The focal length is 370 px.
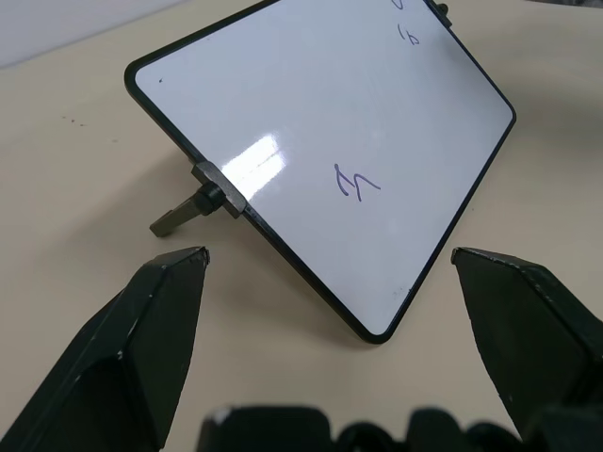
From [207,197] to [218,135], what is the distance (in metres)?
0.039

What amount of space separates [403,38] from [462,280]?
0.855 ft

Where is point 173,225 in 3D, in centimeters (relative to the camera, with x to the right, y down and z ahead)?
(-8.1, -0.2, 23.4)

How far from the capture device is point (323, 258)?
204 mm

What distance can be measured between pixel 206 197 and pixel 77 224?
0.164 metres

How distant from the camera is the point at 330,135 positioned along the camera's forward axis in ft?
0.756

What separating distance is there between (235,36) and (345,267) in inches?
5.84

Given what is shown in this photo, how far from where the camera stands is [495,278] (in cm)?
8.3

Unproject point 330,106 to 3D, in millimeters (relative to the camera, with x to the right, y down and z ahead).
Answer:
(18, -77, 237)

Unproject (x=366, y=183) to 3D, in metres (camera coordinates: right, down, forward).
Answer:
(0.040, -0.028, 0.233)

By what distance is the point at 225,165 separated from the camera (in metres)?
0.191

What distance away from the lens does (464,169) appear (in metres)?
0.283

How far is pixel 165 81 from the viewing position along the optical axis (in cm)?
18.4

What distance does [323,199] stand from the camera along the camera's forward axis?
0.705 feet

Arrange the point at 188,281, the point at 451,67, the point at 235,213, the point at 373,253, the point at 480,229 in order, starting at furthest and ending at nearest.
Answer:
the point at 451,67 → the point at 480,229 → the point at 373,253 → the point at 235,213 → the point at 188,281

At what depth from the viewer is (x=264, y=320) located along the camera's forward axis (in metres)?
0.219

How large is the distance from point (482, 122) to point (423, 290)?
172mm

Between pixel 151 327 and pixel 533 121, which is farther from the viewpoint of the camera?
pixel 533 121

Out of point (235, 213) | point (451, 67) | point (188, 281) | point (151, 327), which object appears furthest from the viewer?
point (451, 67)

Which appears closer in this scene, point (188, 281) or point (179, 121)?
point (188, 281)

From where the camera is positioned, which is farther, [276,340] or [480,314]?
[276,340]

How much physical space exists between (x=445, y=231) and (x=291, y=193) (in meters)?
0.116

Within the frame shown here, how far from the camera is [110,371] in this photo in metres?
0.059
